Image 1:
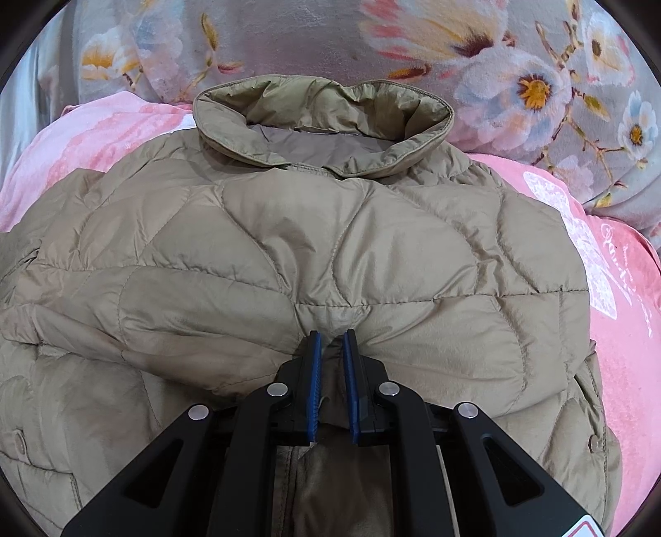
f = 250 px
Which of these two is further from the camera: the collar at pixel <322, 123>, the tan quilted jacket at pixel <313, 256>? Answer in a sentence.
Given the collar at pixel <322, 123> and the tan quilted jacket at pixel <313, 256>, the farther one from the lens is the collar.
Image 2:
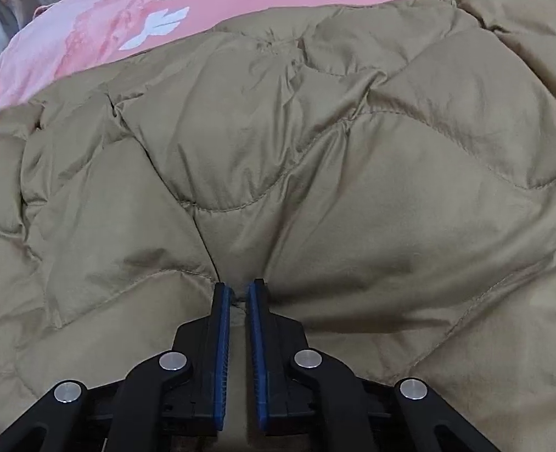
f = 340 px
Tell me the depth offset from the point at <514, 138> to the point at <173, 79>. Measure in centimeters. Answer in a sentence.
The depth gap between the point at <514, 138> and the farther point at <173, 79> is 5.1 cm.
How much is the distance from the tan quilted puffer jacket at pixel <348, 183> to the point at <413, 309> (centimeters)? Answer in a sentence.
The segment joining the tan quilted puffer jacket at pixel <348, 183> and the point at <413, 309> has a length of 4.6 cm.
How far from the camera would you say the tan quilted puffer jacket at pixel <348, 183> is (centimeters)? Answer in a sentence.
From the lens, the tan quilted puffer jacket at pixel <348, 183> is about 11.1 cm away.
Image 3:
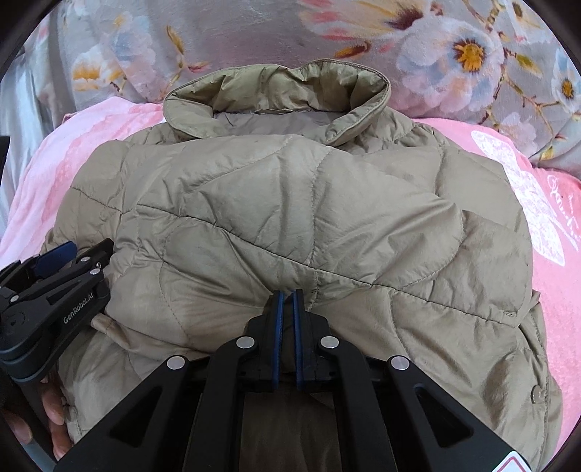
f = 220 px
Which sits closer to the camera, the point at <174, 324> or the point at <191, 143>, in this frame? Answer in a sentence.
Comparing the point at <174, 324> and the point at <191, 143>, the smaller distance from the camera belongs to the point at <174, 324>.
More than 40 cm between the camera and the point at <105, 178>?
no
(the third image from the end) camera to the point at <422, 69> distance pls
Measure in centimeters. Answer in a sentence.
The scene depth at the point at <422, 69> is 23.2 cm.
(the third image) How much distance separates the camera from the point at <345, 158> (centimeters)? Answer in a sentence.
The z-distance from the camera to the point at <345, 158> is 12.4 cm.
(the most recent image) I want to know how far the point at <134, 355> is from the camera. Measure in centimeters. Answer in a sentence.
The scene depth at the point at <134, 355> is 8.5 cm.
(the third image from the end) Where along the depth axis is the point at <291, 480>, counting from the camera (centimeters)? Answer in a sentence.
The range from the camera to the point at <291, 480> is 7.5 cm.
